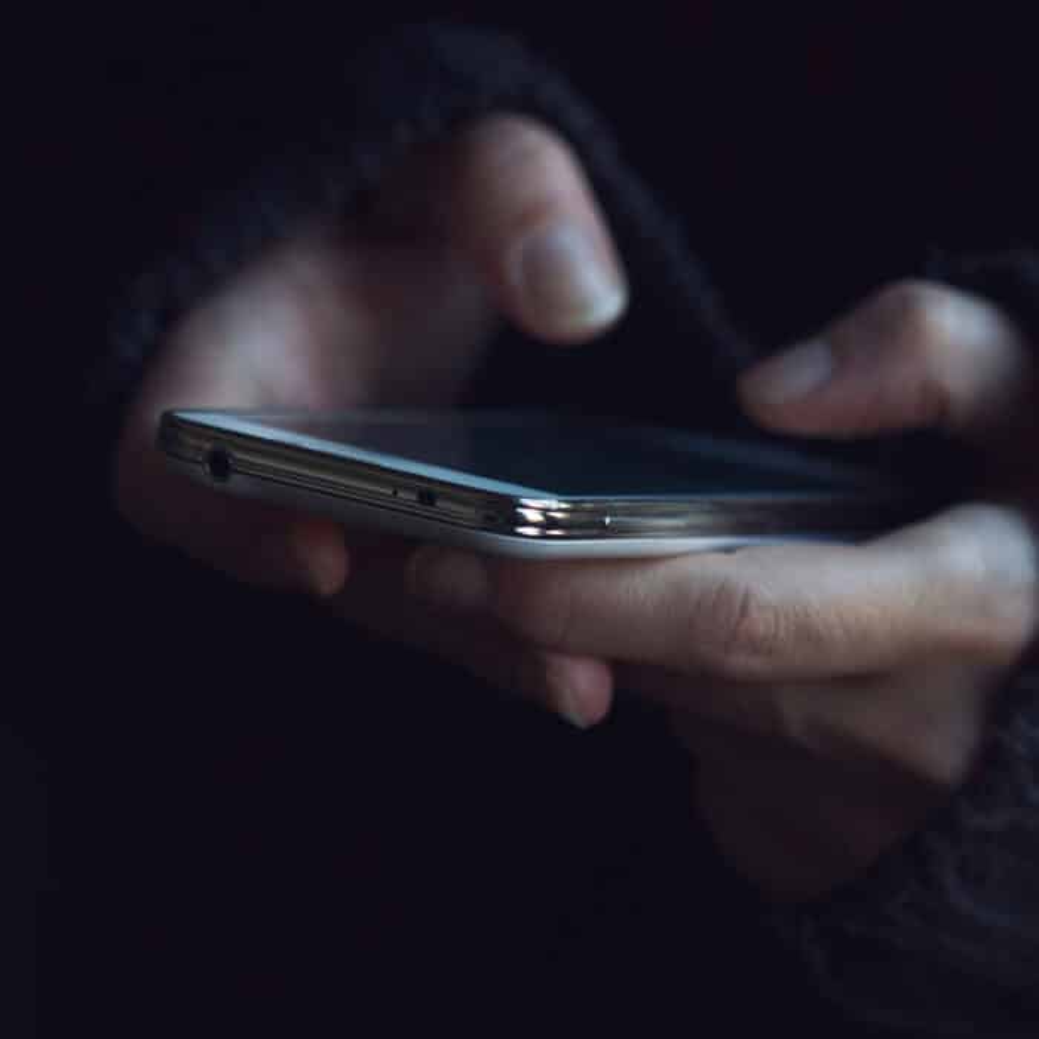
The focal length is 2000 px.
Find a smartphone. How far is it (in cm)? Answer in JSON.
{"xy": [533, 481], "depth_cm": 30.3}
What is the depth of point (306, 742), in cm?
45.0
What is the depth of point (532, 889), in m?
0.425
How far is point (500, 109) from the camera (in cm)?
41.4
